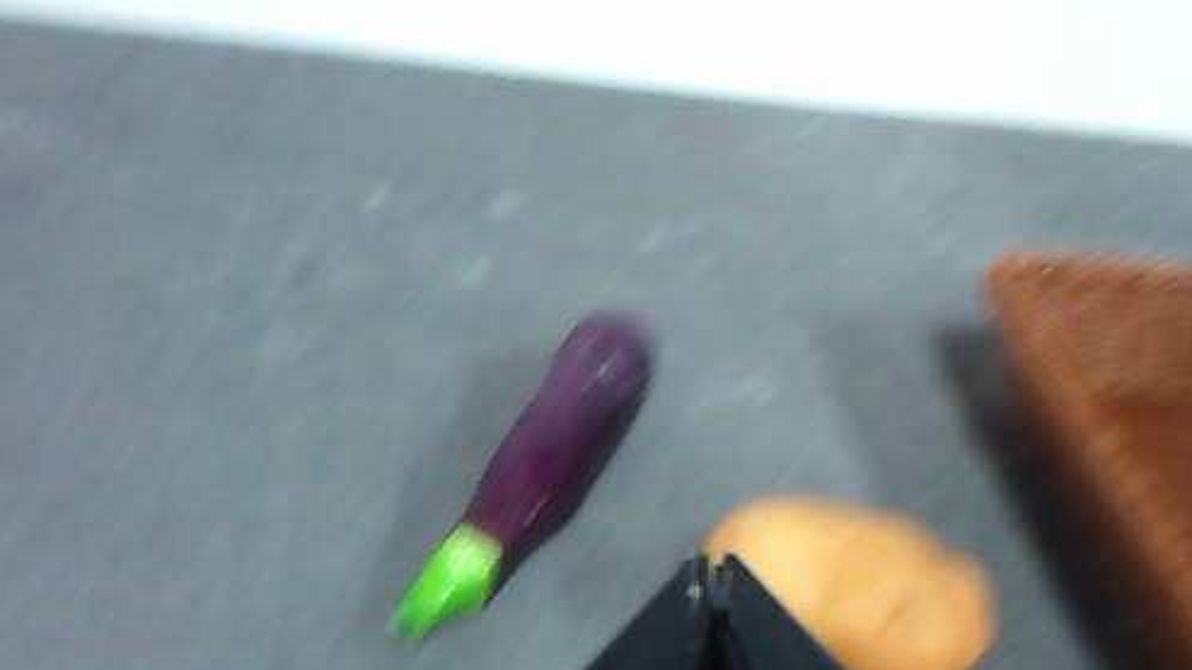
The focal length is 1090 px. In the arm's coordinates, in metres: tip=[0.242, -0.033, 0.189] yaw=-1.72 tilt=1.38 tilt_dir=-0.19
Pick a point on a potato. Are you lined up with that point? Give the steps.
Potato: at (866, 598)
Spot straight below the gripper: below the picture
Error right in the picture ~ 0.069 m
Error up in the picture ~ 0.139 m
Picture right, in the arm's axes = (cos(yaw), sin(yaw)) = (cos(-1.72), sin(-1.72)) = (-0.149, -0.989)
Picture up, in the arm's axes = (-sin(yaw), cos(yaw)) = (0.989, -0.149)
Move = error right * picture right + error up * picture up = 0.069 * (-0.149, -0.989) + 0.139 * (0.989, -0.149) = (0.127, -0.089) m
Target = tip + move = (0.242, -0.033) + (0.127, -0.089) = (0.369, -0.122) m
Length of the move = sqrt(0.127**2 + (-0.089)**2) = 0.155 m
Lined up (within 0.02 m)? 0.155 >= 0.02, so no
